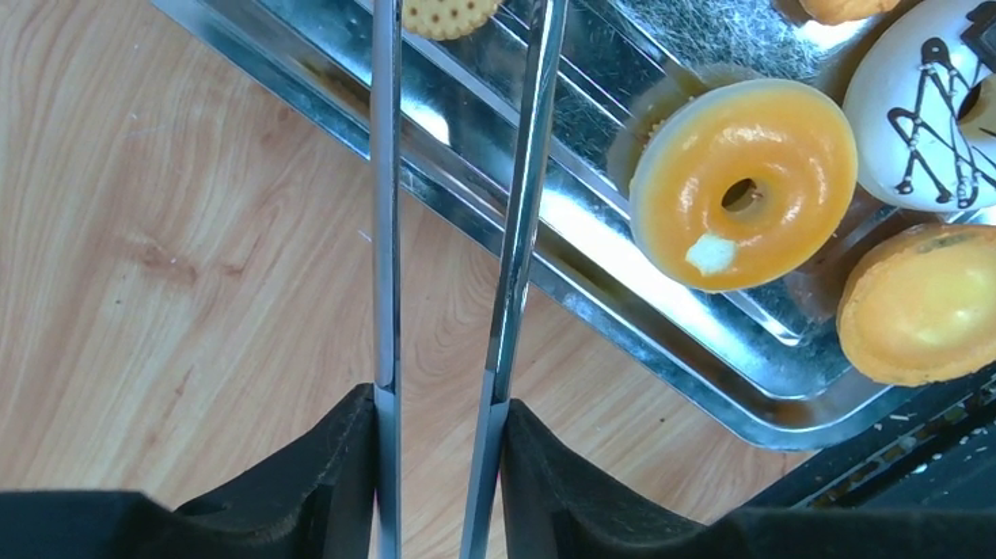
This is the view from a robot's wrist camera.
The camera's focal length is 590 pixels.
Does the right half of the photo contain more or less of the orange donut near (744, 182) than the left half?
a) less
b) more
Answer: b
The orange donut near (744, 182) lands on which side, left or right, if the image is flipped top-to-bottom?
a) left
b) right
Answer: b
